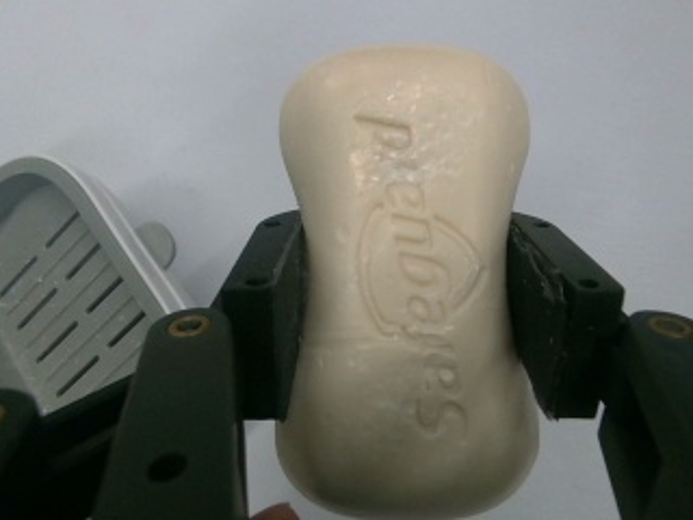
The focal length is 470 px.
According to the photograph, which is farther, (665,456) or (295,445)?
(295,445)

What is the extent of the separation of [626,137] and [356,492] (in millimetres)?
205

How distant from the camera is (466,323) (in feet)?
0.29

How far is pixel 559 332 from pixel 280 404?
0.162 feet

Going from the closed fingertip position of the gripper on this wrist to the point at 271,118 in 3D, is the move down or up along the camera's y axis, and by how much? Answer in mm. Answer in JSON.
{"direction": "up", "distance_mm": 65}

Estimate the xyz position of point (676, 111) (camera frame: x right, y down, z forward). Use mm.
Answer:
(155, -70, 210)

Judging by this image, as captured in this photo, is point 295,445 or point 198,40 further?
point 198,40

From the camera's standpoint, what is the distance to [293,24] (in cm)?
24.0

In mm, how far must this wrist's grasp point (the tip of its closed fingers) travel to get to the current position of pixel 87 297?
136

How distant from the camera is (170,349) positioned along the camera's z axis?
71 millimetres

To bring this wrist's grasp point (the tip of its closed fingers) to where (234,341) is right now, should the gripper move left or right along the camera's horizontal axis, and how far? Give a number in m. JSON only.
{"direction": "left", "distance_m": 0.029}

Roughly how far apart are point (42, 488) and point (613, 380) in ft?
0.28

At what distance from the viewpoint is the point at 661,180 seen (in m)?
0.20

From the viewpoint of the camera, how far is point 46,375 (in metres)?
0.19

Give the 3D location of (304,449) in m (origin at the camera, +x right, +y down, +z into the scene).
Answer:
(-0.008, 0.036, 0.090)

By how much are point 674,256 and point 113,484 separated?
22.7cm

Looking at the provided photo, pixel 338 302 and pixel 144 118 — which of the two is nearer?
pixel 338 302

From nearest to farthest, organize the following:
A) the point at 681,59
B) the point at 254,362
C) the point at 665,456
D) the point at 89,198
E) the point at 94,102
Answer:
the point at 665,456 < the point at 254,362 < the point at 89,198 < the point at 681,59 < the point at 94,102

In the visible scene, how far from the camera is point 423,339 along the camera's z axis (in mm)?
88

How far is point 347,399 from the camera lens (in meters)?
0.09

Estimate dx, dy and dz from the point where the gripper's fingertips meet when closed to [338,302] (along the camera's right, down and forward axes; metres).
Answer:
(-0.012, 0.013, -0.015)

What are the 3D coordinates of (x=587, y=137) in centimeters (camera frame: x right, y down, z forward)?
(11.3, -5.7, 21.3)

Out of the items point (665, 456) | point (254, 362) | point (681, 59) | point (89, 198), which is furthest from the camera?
point (681, 59)

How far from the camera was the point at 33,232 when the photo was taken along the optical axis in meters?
0.19

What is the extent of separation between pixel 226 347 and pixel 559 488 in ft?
0.57

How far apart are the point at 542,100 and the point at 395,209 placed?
0.542ft

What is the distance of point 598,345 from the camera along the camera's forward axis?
75mm
